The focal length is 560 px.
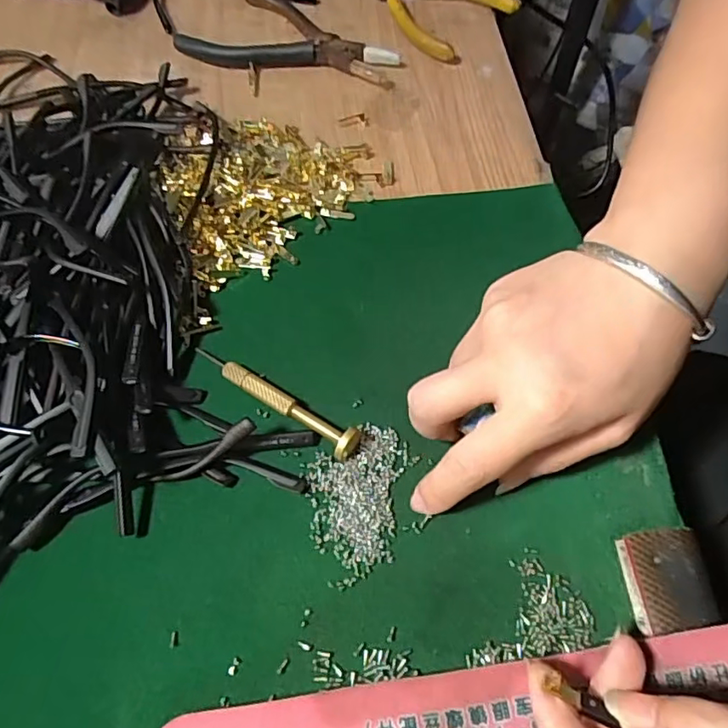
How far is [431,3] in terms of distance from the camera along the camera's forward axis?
1.365ft

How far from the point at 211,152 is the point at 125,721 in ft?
0.949

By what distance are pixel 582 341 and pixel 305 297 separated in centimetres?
14.9

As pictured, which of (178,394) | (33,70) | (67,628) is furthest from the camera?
(33,70)

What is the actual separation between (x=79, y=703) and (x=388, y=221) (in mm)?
266

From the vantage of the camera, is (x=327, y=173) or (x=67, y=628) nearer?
(x=67, y=628)

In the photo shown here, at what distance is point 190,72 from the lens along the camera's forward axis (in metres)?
0.391

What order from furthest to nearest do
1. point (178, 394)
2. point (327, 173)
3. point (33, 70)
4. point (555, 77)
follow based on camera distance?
point (555, 77)
point (33, 70)
point (327, 173)
point (178, 394)

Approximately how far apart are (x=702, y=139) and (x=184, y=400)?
0.245 meters

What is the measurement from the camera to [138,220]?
0.296 metres

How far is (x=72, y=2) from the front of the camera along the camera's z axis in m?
0.432

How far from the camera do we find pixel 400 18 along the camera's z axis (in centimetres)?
39.7

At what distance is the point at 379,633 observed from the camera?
221 mm

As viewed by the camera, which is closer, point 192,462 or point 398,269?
point 192,462

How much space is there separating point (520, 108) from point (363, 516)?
0.279 meters

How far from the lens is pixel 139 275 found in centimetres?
27.9

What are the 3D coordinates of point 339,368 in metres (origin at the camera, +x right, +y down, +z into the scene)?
(-0.012, 0.002, 0.277)

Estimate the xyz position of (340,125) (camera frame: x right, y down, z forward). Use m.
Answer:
(-0.015, -0.152, 0.357)

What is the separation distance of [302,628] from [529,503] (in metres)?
0.107

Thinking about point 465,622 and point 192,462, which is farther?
point 192,462

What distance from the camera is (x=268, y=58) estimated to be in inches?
14.98

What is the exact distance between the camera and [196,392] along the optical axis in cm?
26.9

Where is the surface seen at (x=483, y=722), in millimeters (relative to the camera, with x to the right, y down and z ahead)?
(43, 129, 202)
